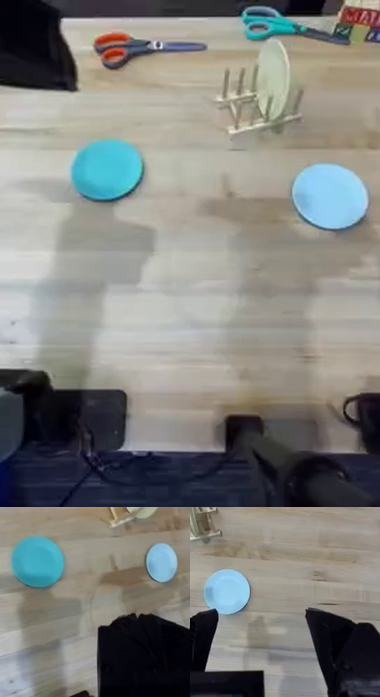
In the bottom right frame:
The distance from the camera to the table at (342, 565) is 49.9 cm.
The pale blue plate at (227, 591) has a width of 11.7 cm.
